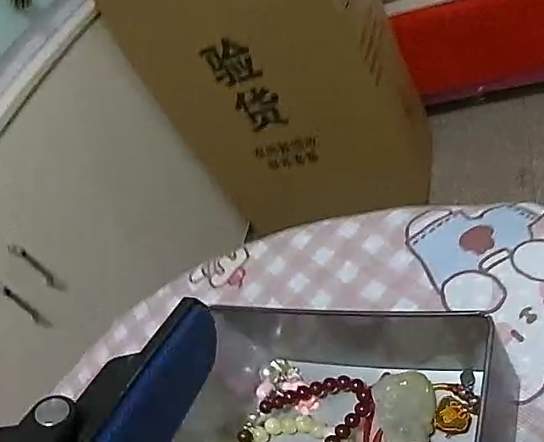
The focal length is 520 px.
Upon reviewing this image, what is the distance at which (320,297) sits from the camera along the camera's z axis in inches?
12.29

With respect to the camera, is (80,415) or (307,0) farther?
(307,0)

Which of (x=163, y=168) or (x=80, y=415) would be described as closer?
(x=80, y=415)

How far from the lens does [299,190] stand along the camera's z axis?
119.1 centimetres

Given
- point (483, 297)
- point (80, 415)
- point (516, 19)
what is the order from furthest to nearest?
point (516, 19), point (483, 297), point (80, 415)

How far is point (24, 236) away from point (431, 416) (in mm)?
758

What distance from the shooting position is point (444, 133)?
1350 millimetres

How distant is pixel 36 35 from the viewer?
950 millimetres

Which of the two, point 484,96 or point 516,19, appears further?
point 484,96

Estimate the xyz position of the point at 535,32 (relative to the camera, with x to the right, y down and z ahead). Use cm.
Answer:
(61.1, -44.8, 106.8)

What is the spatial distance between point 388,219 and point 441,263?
0.052m

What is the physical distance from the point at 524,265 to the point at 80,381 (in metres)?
0.329

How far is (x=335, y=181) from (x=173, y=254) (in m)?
0.392

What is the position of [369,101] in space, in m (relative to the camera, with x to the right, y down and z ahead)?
(0.183, -0.229, 0.969)

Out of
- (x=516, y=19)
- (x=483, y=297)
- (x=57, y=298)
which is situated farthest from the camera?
(x=516, y=19)

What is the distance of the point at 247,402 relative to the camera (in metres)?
0.276

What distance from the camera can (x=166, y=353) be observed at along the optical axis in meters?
0.100

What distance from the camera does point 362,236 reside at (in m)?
0.325

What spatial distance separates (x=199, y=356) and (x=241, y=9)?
2.743 feet

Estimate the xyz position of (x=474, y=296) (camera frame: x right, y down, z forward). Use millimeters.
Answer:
(103, 41, 255)

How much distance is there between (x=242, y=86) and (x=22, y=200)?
1.542 feet

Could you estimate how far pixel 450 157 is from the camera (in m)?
1.289

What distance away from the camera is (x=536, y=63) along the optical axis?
1.135m
